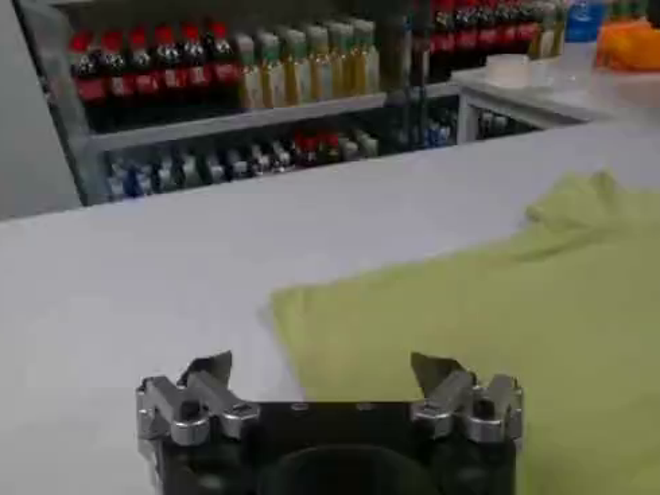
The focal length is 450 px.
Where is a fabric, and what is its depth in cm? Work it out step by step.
Location: (637, 47)
Edge pixels: (657, 30), (657, 70)
Size in the image = 70 - 30 = 40 px
Physical size ≈ 8.8 cm
Distance from the camera = focal length · physical size / size in the image = 450 · 8.8 / 40 = 99.0 cm
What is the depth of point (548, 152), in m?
0.637
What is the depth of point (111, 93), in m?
1.197
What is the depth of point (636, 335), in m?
0.307
